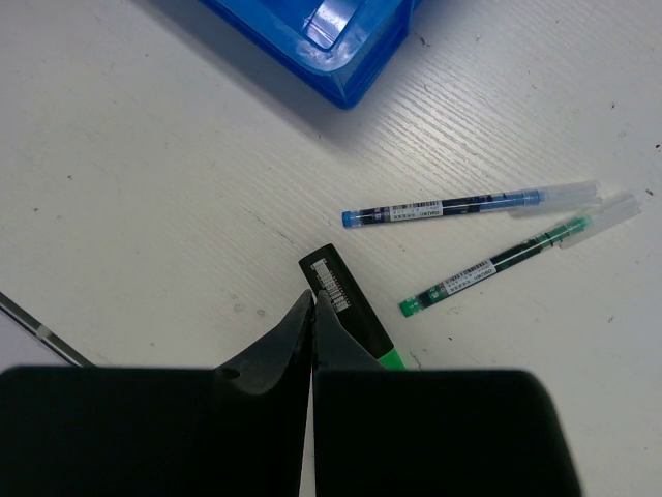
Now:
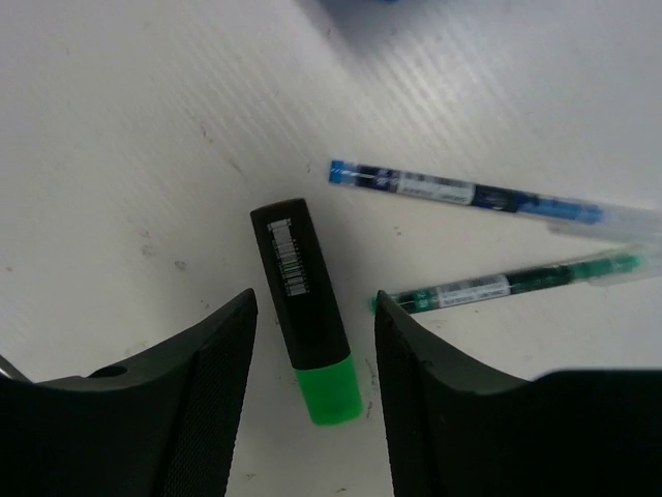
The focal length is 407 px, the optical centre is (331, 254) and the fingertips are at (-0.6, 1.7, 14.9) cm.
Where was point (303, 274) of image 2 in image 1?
[343, 293]
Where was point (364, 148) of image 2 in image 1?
[362, 199]
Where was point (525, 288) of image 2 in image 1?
[508, 263]
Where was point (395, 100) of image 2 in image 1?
[373, 163]
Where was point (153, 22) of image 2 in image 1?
[216, 162]
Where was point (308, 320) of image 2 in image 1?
[355, 326]
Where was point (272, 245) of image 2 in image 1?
[317, 279]
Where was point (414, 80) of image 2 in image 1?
[381, 147]
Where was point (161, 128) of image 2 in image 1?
[231, 224]
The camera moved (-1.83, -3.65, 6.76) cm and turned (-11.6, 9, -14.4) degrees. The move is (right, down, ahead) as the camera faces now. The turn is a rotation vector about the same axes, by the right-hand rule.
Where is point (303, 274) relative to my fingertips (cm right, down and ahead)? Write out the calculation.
In image 1: (343, 293)
Lens distortion: small
Corrected for the turn = (343, 293) rotated by (11.6, -9, 14.4) degrees = (279, 205)
Parallax in y = 205 − 274 = -69 px
Pixels from centre = 205 − 254 = -49 px
Depth = (focal length × move down − pixels from centre × move ahead) ÷ parallax = (407 × (-3.65) − (-49) × 6.76) ÷ (-69) = (-1485.55 − (-331.24)) ÷ (-69) = -1154.31 ÷ (-69) = 16.7 cm
Right of the camera = (x − centre x) × depth ÷ focal length = (303 − 331) × 16.7 ÷ 407 = -1.1 cm
Down from the camera = (y − centre y) × depth ÷ focal length = (274 − 254) × 16.7 ÷ 407 = 0.8 cm
Offset = (right, down, depth) − fingertips = (-1.1, 0.8, 16.7) − (-0.6, 1.7, 14.9) = (-0.5, -0.9, 1.8) cm
Would closing now pinch that exact spot? no
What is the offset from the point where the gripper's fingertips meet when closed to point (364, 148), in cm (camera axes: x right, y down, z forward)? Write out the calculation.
In image 1: (362, 199)
Lens distortion: small
Corrected for the turn = (362, 199) rotated by (11.6, -9, 14.4) degrees = (322, 114)
Parallax in x = 322 − 364 = -42 px
Pixels from centre = 322 − 331 = -9 px
Depth = (focal length × move right − pixels from centre × move ahead) ÷ parallax = (407 × (-1.83) − (-9) × 6.76) ÷ (-42) = (-744.81 − (-60.84)) ÷ (-42) = -683.97 ÷ (-42) = 16.3 cm
Right of the camera = (x − centre x) × depth ÷ focal length = (364 − 331) × 16.3 ÷ 407 = 1.3 cm
Down from the camera = (y − centre y) × depth ÷ focal length = (148 − 254) × 16.3 ÷ 407 = -4.2 cm
Offset = (right, down, depth) − fingertips = (1.3, -4.2, 16.3) − (-0.6, 1.7, 14.9) = (1.9, -5.9, 1.4) cm
Would closing now pinch that exact spot? no
